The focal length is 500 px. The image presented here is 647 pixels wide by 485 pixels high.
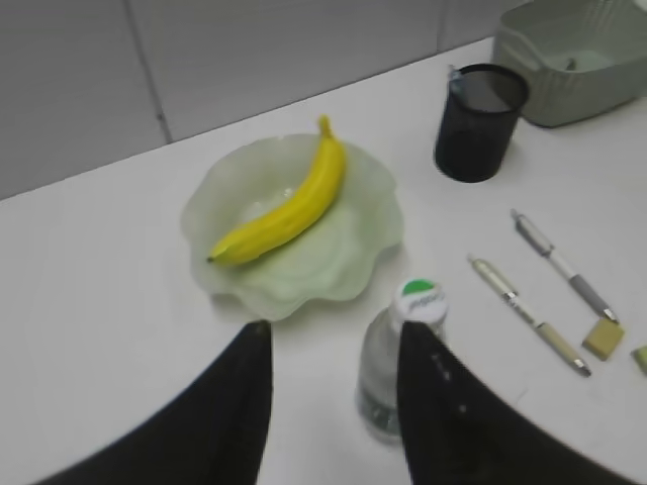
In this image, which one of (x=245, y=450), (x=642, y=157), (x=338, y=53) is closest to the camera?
(x=245, y=450)

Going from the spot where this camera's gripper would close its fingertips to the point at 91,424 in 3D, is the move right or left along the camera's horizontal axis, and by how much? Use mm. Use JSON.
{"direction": "left", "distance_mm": 193}

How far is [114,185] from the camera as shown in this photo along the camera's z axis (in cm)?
58.6

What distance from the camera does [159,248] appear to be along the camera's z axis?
52.6cm

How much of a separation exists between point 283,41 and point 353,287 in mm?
329

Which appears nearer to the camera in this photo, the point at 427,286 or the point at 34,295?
the point at 427,286

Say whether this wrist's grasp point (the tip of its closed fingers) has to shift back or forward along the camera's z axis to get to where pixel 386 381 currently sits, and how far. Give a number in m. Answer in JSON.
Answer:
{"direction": "forward", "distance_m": 0.200}

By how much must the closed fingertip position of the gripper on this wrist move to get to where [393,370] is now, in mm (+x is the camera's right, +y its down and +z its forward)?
(42, 60, 192)

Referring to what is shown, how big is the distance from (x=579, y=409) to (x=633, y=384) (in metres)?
0.054

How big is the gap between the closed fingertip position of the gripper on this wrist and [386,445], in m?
0.311

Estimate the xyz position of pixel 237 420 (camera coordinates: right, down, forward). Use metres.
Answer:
(-0.014, 0.033, 0.083)

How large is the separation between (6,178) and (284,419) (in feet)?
1.356

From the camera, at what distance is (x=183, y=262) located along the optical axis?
512 mm

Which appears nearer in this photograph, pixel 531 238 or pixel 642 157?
pixel 531 238

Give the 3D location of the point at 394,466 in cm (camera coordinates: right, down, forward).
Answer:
(5.5, 18.6, 38.4)

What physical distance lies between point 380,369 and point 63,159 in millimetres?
454

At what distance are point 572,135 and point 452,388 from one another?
606 mm

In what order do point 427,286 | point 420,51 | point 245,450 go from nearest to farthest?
1. point 245,450
2. point 427,286
3. point 420,51

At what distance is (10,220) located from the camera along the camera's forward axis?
0.559m

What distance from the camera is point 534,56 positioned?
564 mm

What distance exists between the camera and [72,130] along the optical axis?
0.556m

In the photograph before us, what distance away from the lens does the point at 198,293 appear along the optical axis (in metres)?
0.488

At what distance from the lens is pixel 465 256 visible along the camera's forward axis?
0.503 metres

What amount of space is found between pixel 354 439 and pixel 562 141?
42.8 cm

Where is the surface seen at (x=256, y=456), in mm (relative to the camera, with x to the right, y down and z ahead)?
(-14, 47, 101)

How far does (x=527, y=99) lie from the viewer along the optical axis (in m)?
0.496
